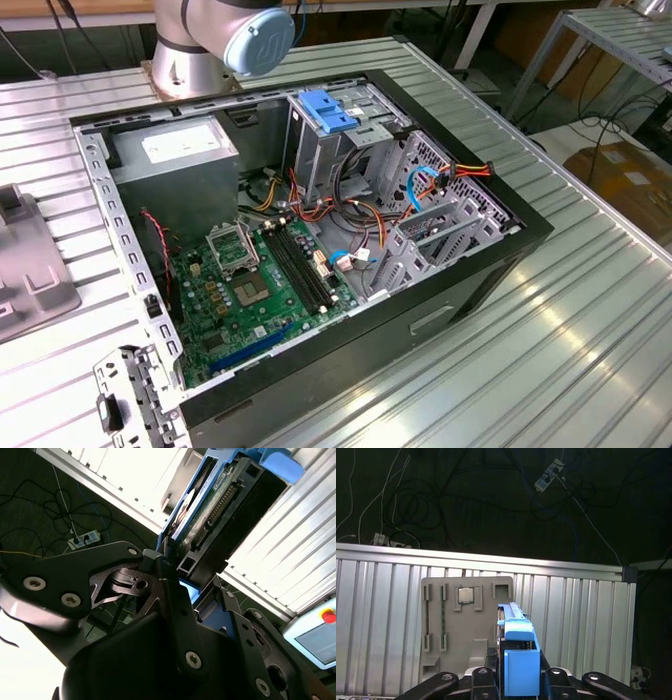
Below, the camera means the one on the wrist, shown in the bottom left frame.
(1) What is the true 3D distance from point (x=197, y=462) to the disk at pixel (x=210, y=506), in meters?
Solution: 0.316
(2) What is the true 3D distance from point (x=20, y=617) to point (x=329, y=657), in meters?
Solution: 0.792
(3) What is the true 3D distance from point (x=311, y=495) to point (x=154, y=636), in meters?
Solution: 0.491
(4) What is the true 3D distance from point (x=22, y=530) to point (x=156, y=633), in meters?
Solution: 1.688
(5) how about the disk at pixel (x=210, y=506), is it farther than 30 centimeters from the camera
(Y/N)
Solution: N
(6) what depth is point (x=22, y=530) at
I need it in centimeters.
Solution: 141.0
